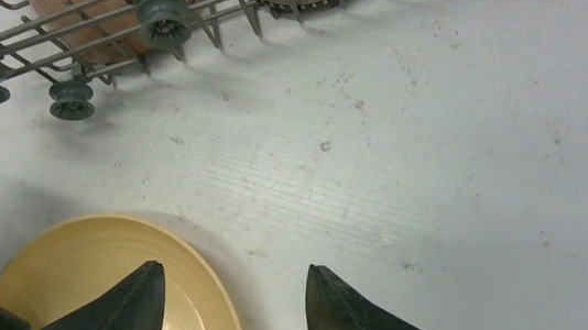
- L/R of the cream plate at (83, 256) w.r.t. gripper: left
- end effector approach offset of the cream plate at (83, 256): 10.7cm
